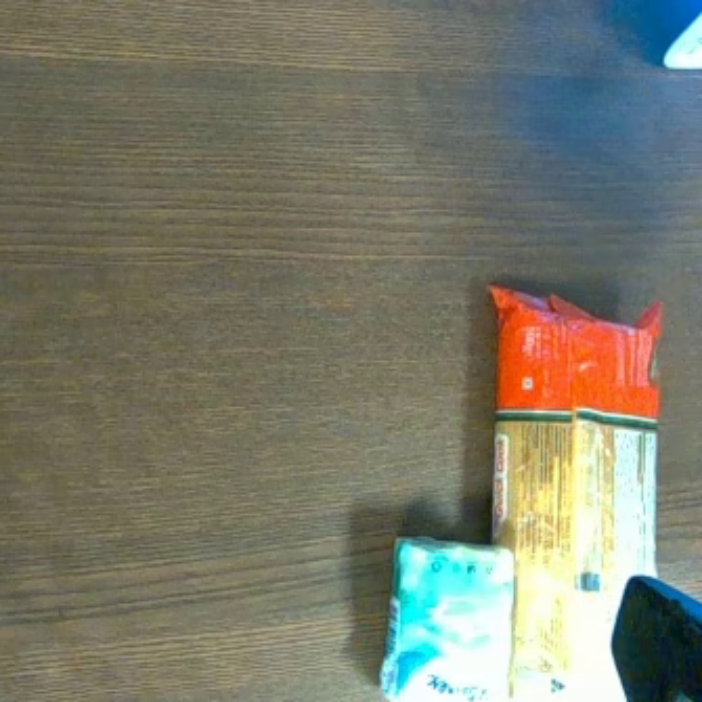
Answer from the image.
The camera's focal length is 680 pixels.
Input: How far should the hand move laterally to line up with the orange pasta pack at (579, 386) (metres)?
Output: right: 0.143 m
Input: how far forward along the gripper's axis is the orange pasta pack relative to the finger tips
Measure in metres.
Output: about 0.225 m
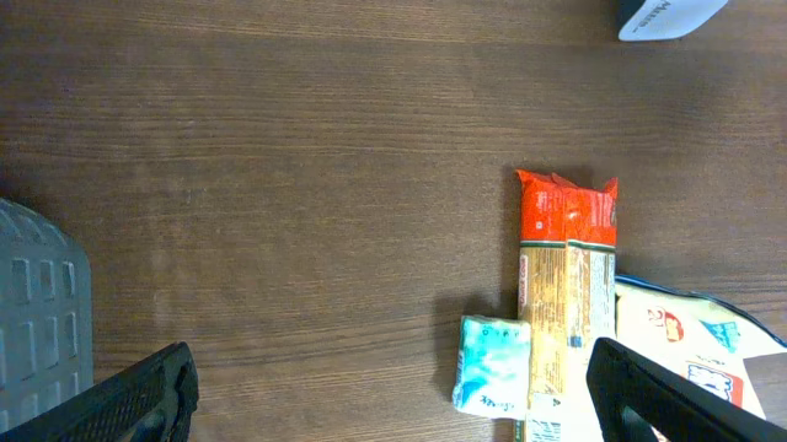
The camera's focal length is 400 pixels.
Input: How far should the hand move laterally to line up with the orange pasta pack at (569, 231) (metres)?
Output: right: 0.145 m
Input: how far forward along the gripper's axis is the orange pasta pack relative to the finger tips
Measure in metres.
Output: about 0.223 m
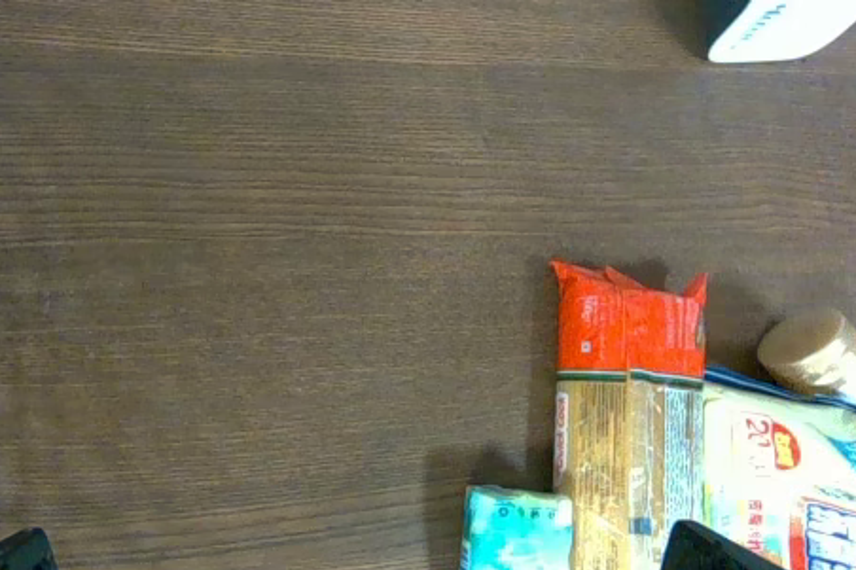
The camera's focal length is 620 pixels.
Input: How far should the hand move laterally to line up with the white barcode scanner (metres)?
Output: right: 0.240 m
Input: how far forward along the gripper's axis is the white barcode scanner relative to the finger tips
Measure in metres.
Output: about 0.345 m
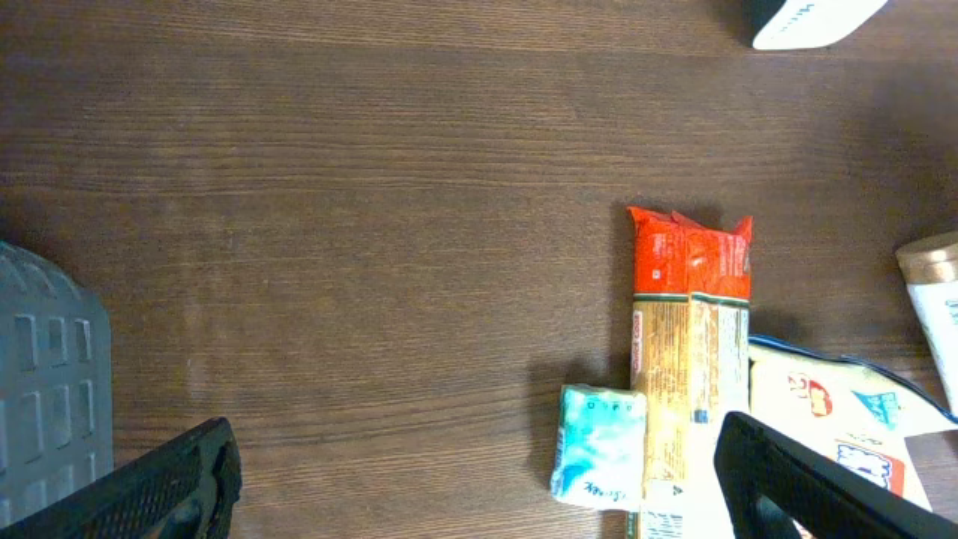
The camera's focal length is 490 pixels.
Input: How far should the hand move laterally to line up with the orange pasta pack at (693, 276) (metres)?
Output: right: 0.145 m
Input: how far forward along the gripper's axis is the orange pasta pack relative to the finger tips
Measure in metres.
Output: about 0.225 m
